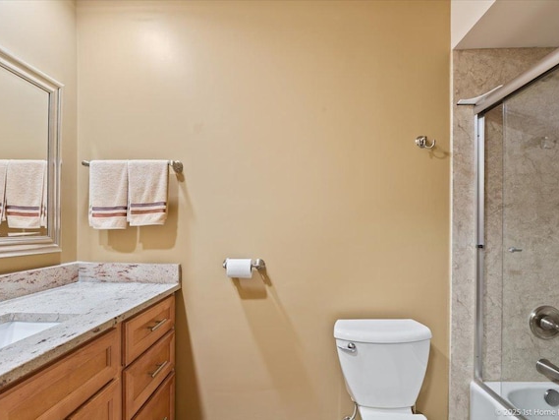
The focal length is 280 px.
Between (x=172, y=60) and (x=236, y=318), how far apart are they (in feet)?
4.69

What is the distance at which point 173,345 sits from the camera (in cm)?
147

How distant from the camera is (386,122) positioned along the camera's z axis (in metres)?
1.49

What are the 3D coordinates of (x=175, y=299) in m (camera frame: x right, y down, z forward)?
(-0.55, 0.48, 1.51)

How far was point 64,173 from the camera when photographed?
4.86ft

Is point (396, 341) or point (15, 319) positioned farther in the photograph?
point (396, 341)

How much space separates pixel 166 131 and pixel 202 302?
3.09 ft

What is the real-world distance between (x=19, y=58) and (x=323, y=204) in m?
1.53

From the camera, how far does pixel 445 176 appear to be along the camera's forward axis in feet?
4.82

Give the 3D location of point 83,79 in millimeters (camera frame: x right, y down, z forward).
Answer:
(-1067, -713, 1563)

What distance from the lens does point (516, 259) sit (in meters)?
1.40

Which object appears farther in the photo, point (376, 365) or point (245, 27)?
point (245, 27)

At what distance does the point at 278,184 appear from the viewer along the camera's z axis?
151 centimetres

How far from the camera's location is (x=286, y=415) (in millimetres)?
1483

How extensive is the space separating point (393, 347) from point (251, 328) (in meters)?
0.71

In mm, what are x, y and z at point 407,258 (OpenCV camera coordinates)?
(676, 255, 1473)

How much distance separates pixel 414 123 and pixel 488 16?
1.68 ft

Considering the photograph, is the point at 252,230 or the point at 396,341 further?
the point at 252,230

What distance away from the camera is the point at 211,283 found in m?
1.52

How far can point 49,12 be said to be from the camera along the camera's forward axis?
1.42 metres

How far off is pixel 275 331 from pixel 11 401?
3.46 feet
